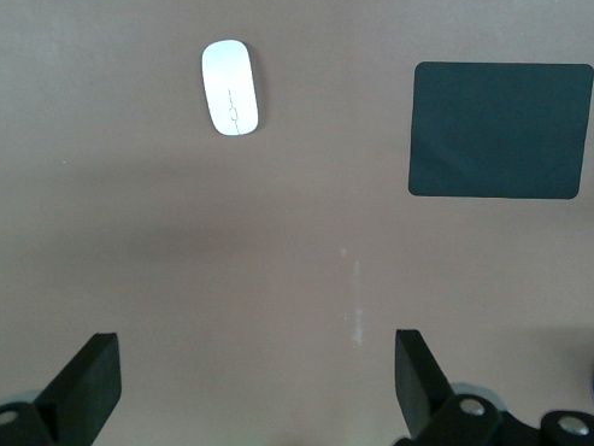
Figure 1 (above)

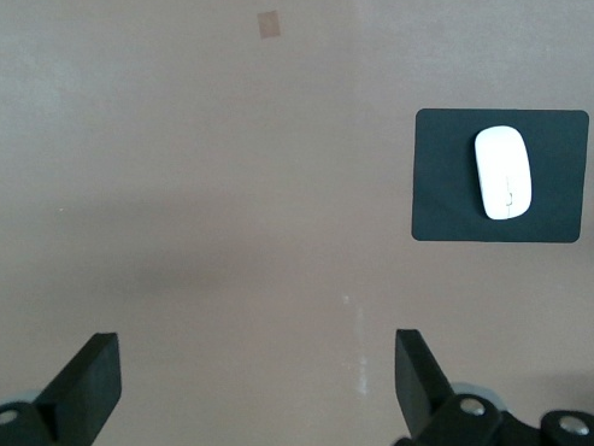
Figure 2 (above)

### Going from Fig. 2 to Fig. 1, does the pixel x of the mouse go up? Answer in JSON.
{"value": "no"}

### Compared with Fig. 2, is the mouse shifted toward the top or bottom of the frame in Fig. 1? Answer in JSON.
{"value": "top"}

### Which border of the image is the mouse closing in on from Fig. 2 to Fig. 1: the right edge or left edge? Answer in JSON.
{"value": "left edge"}

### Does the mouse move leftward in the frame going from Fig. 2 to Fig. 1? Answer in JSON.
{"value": "yes"}

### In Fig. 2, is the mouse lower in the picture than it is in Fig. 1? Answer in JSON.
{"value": "yes"}

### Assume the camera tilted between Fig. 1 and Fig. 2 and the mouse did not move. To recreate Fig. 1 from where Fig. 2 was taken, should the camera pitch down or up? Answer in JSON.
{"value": "down"}

